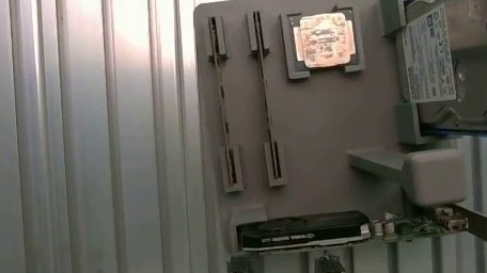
The length of the expansion card is what (inches)? Round it. Digits only.
6

How far off is the expansion card from whoever took this picture (inches)? Round it. Digits only.
11

